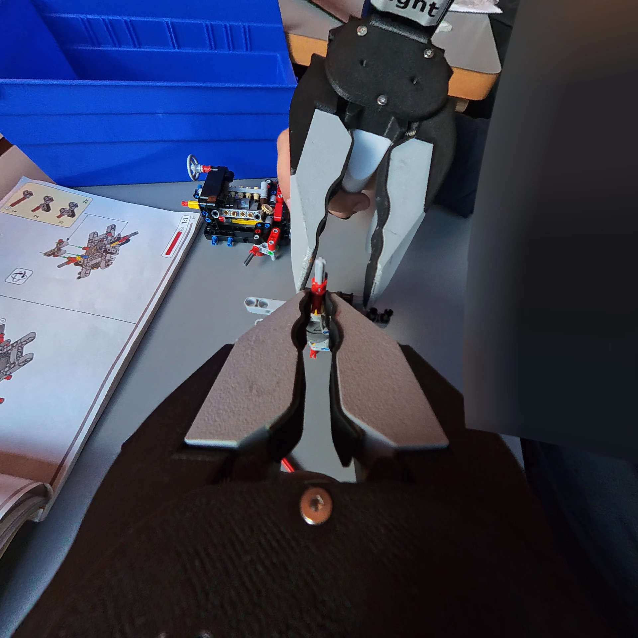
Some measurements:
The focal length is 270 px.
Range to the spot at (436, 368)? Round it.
24 centimeters

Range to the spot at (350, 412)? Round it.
7 centimeters

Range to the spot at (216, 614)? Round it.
4 centimeters

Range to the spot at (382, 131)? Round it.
17 centimeters

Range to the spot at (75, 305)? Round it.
23 centimeters

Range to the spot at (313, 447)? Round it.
21 centimeters

